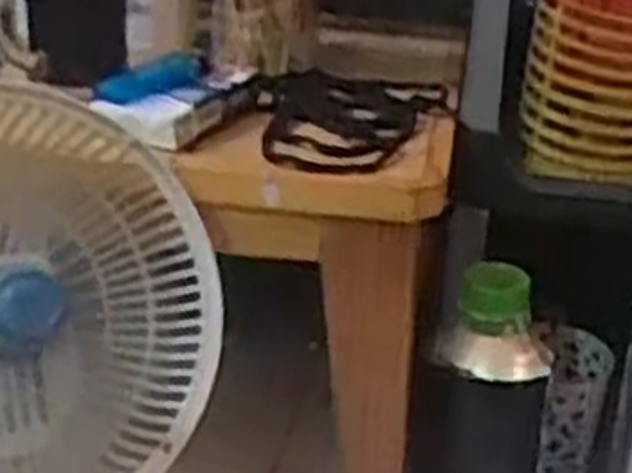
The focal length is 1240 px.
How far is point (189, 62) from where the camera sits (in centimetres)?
75.4

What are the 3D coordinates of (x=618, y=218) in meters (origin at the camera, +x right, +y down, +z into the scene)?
(0.191, -0.011, 0.769)

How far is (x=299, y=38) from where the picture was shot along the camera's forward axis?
843 millimetres

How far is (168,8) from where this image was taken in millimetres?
929

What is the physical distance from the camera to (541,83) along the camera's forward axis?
82.7cm

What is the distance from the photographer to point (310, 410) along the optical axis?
38.08 inches

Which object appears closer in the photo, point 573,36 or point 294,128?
point 294,128

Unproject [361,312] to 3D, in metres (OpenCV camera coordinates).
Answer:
(0.027, 0.044, 0.737)

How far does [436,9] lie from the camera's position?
41.11 inches

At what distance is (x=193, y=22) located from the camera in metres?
0.946

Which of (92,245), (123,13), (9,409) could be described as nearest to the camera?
(9,409)

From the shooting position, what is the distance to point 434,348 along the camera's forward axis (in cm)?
75.4

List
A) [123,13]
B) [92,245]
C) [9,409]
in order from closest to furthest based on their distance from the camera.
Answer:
1. [9,409]
2. [92,245]
3. [123,13]

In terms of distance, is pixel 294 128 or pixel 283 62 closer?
pixel 294 128

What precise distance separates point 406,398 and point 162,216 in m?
0.191

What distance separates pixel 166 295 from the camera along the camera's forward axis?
2.277 ft

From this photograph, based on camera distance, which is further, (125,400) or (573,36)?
(573,36)

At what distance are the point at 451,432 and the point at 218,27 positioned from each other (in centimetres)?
30.8

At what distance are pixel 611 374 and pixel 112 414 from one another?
411mm

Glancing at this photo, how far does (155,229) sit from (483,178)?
213 mm

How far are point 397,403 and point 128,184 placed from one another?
0.214m

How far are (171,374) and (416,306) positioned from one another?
0.501 feet

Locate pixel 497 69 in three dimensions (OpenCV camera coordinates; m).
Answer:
(0.118, -0.110, 0.805)
